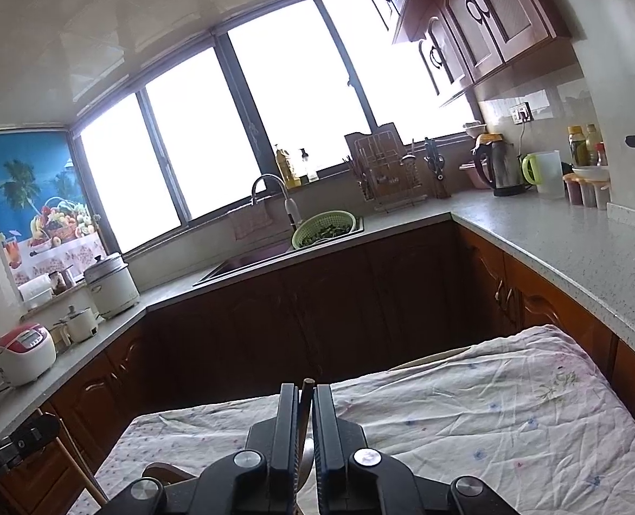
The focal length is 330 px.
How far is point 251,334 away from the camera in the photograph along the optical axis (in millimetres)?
1439

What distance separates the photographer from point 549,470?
0.699ft

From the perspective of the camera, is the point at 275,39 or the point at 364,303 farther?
the point at 275,39

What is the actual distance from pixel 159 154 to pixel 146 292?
3.135 feet

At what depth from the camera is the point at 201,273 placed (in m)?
1.755

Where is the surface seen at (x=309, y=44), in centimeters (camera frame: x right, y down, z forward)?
(-3.2, -136.0, 179.8)

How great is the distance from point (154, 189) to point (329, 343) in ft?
5.392

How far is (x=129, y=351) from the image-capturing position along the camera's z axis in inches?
50.25

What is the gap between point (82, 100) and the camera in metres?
1.823

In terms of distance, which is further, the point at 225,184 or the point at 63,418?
the point at 225,184

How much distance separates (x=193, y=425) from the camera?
48.6 cm

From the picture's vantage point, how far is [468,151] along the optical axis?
1612mm

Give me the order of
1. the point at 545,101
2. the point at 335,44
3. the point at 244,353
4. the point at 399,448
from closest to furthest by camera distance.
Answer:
the point at 399,448
the point at 545,101
the point at 244,353
the point at 335,44

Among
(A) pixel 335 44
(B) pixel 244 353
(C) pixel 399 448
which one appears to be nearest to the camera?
(C) pixel 399 448

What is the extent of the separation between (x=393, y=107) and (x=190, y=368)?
6.085ft

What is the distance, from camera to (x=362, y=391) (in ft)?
1.471

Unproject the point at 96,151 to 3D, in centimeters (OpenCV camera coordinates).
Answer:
(-167.4, -89.3, 209.5)

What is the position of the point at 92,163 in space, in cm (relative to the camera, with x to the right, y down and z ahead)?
(-172.1, -81.2, 211.8)

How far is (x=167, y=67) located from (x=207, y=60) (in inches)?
11.51

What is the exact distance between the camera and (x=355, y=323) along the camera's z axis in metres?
1.369

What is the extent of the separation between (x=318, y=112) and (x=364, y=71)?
0.398m

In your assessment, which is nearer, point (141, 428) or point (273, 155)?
point (141, 428)

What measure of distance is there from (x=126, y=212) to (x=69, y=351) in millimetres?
1324
